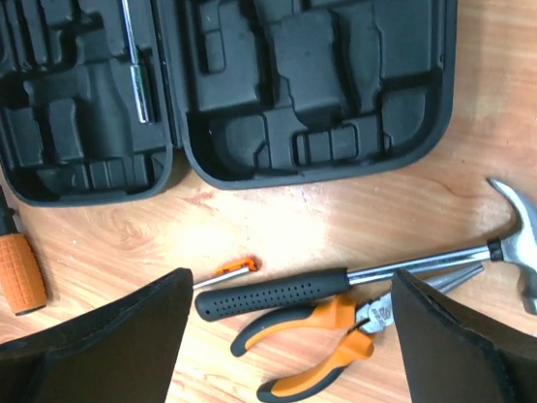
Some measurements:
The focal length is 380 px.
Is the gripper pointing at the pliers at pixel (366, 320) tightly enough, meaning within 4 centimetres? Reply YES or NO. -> NO
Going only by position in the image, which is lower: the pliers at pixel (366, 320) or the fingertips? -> The pliers at pixel (366, 320) is lower in the image.
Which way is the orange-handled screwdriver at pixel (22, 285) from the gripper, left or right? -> The lateral correction needed for the orange-handled screwdriver at pixel (22, 285) is to the left.
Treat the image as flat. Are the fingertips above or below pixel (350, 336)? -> The fingertips appear above pixel (350, 336) in the image.
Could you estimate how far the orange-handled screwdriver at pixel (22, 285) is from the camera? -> The orange-handled screwdriver at pixel (22, 285) appears at a camera distance of 29.3 centimetres.
